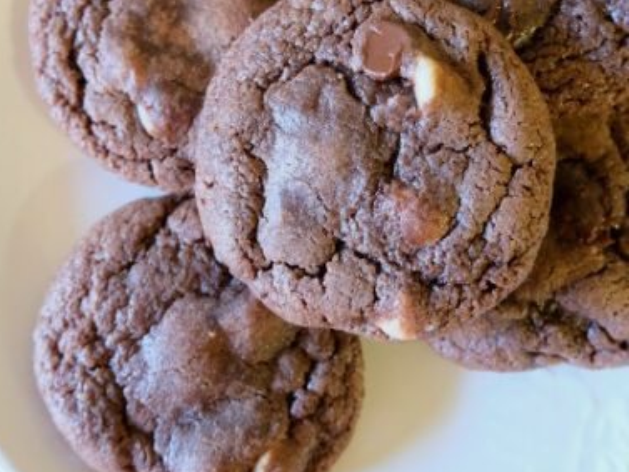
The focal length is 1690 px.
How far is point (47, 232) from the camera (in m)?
0.405
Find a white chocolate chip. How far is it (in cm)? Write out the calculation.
Pixel: (426, 80)
Edge pixels: (424, 107), (426, 55)
Size in pixels = √((426 - 424)² + (107 - 55)²) = 52 px
Physical size ≈ 1.1 cm
Distance from the camera = focal length × physical size / size in pixels = 1690 × 1.1 / 52 = 35.8 cm
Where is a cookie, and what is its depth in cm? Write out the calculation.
Pixel: (376, 160)
Edge pixels: (226, 57), (526, 271)
Size in pixels = √((526 - 226)² + (271 - 57)²) = 369 px
Physical size ≈ 7.7 cm
Distance from the camera = focal length × physical size / size in pixels = 1690 × 7.7 / 369 = 35.3 cm
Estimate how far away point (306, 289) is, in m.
0.357
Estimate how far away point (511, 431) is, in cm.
40.2
